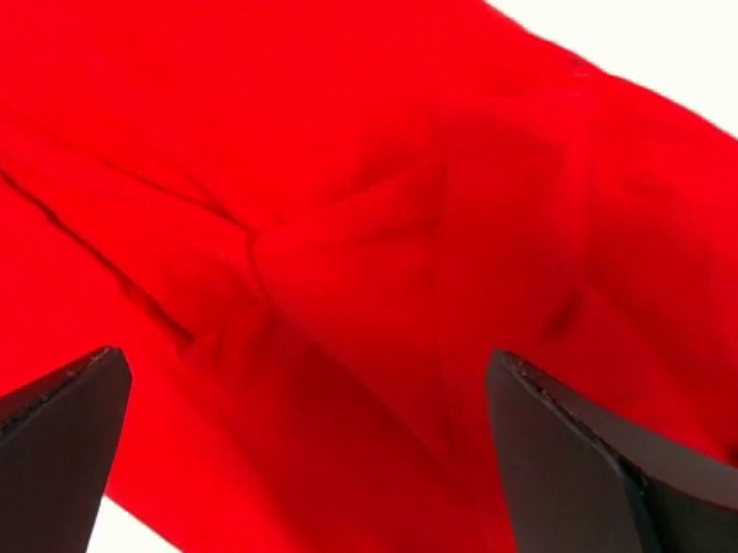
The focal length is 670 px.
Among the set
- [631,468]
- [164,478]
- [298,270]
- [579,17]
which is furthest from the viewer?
[164,478]

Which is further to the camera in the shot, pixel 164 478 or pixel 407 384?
pixel 164 478

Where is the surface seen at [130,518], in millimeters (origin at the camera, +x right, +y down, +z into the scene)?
(-99, 101, 270)

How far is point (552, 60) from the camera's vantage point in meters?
0.195

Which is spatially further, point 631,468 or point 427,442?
point 427,442

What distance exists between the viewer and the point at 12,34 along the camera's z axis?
8.80 inches

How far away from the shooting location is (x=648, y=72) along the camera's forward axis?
193 millimetres

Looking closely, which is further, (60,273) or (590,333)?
(60,273)

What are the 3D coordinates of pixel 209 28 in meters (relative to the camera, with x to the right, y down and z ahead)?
(-0.051, -0.079, 0.211)

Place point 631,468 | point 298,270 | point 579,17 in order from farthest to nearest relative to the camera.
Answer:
point 298,270 > point 579,17 > point 631,468

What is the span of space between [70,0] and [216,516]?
7.63 inches

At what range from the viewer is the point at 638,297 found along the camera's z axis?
0.205 metres

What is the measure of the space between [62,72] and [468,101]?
13.7 cm

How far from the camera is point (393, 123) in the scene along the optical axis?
0.679 ft

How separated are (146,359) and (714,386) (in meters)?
0.191

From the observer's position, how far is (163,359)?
9.60 inches

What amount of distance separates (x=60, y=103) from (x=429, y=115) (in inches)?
4.98

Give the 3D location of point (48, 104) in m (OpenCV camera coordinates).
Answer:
(-0.111, -0.059, 0.226)

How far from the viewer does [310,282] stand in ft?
0.735

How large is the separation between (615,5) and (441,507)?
0.169 m

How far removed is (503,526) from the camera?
231 millimetres

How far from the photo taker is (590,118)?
0.197 m

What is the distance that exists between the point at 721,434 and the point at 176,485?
192 mm
